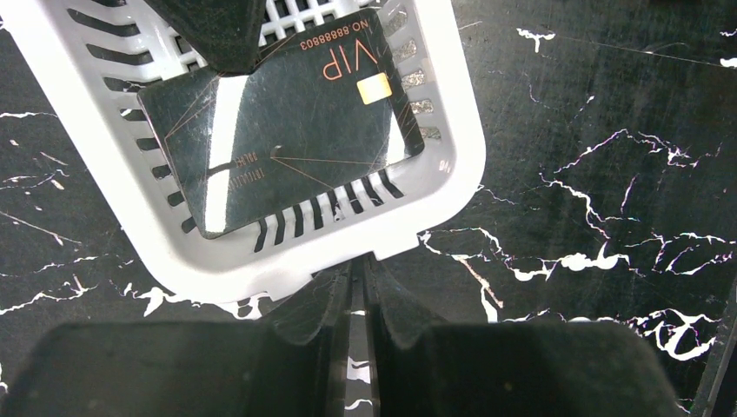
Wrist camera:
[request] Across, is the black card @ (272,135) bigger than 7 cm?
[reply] No
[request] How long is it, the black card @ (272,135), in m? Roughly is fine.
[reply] About 0.08 m
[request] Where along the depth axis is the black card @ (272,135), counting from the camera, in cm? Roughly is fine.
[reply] About 13 cm
